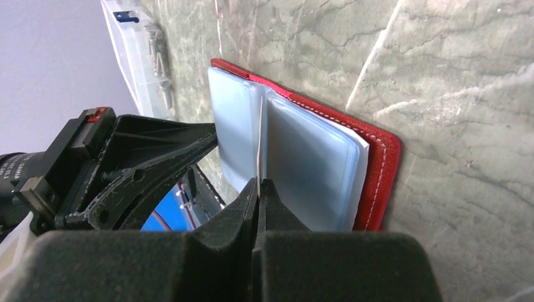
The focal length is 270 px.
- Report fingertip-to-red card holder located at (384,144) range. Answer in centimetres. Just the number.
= 7.4
